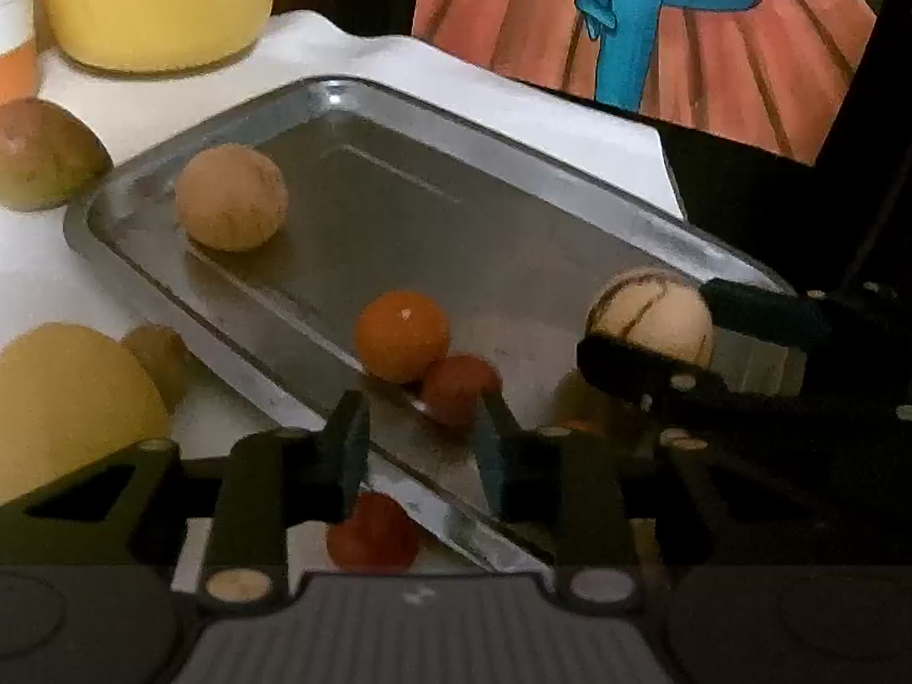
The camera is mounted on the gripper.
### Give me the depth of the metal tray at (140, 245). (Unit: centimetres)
It's roughly 25.3 cm from the lens.

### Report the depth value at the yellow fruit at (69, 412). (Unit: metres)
0.128 m, roughly.

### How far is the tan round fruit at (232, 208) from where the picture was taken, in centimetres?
I'd estimate 24.0 cm.

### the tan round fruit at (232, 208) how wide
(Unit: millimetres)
Looks like 48 mm.

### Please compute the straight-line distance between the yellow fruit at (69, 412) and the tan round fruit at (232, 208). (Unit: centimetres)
Straight line: 12.6 cm.

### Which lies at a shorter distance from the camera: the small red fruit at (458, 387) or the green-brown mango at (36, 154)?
It's the small red fruit.

